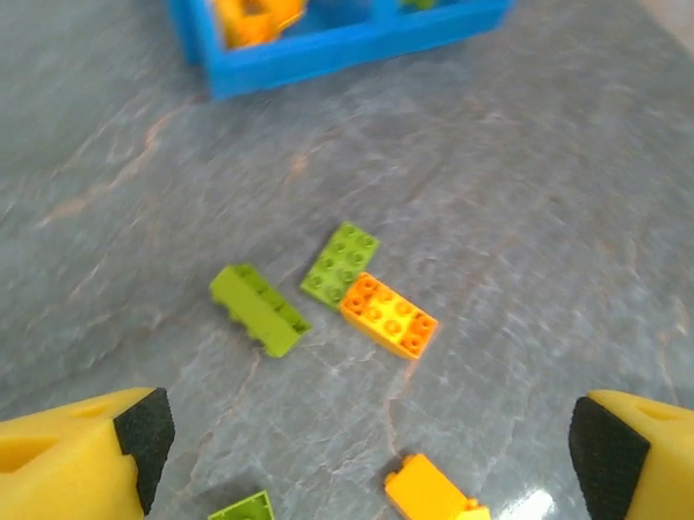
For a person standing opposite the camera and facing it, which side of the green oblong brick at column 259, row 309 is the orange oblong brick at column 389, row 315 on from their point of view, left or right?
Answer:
left
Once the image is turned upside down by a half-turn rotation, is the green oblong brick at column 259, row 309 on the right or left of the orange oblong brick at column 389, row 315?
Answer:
right
